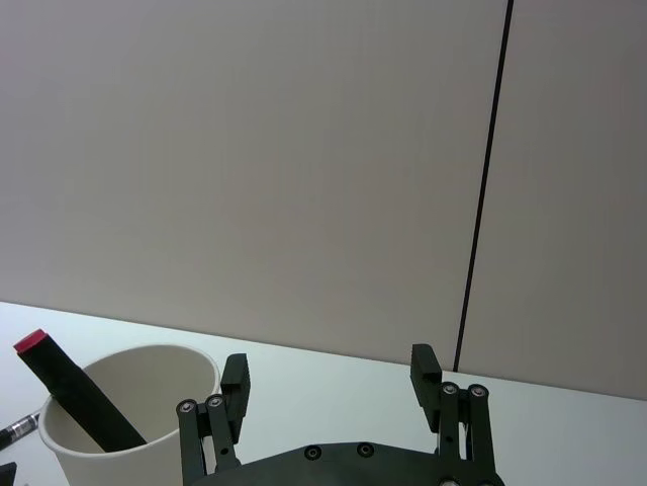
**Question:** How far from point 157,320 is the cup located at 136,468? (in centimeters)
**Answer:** That's roughly 33.0 cm.

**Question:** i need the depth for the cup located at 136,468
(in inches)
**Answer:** It's roughly 7.0 in from the lens.

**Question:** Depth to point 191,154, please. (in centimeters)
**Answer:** Looks like 39.8 cm.

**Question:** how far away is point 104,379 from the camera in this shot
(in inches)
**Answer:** Roughly 9.5 in from the viewpoint.

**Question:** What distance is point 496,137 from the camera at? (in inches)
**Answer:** Its depth is about 12.5 in.

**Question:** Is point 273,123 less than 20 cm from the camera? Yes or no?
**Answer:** no

